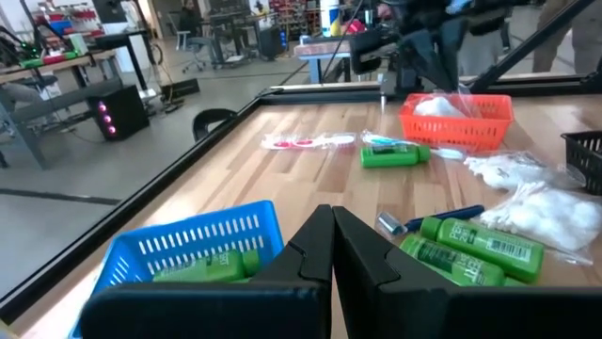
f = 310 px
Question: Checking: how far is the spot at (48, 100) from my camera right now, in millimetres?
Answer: 2917 millimetres

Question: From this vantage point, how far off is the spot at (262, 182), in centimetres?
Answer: 46.0 centimetres

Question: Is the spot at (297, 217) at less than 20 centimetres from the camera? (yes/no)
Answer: No

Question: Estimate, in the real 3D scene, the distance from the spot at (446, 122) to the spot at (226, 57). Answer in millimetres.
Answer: 5025 millimetres

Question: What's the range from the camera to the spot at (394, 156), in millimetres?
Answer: 441 millimetres

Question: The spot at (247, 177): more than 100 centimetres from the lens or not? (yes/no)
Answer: No

